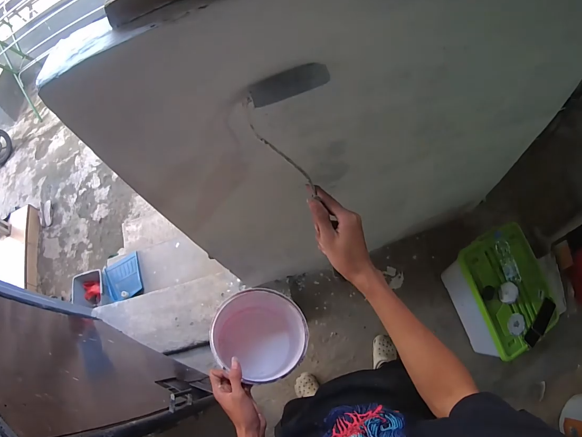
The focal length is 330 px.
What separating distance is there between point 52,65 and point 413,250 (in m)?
1.594

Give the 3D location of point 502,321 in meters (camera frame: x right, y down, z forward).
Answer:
(0.883, 0.427, 1.100)

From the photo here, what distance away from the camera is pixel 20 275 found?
2.258 m

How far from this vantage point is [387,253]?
158.2 centimetres

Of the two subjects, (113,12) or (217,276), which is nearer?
(113,12)

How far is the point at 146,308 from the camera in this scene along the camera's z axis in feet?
4.920

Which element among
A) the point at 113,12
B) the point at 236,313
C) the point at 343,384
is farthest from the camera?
the point at 236,313

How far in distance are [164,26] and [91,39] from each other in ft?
0.333

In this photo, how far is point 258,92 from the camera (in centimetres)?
42.5

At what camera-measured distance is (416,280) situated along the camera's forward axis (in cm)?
151.5

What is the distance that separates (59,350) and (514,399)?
9.392 ft

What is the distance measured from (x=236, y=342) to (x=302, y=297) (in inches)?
35.37

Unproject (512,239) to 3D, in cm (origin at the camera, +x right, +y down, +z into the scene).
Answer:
(96.7, 9.1, 118.0)

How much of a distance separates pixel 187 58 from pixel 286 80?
13.8 cm

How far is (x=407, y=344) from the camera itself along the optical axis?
16.23 inches

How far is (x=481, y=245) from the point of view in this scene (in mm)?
1194

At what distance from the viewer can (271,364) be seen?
2.088 ft

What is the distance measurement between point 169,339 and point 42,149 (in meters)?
3.076

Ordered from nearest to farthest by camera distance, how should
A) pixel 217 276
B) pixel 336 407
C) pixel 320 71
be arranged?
pixel 320 71, pixel 336 407, pixel 217 276

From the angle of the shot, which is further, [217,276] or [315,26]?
[217,276]

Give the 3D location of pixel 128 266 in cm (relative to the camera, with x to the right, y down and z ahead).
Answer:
(-98.8, 29.4, 180.2)

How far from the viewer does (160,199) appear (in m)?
0.625

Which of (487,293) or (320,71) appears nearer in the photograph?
(320,71)
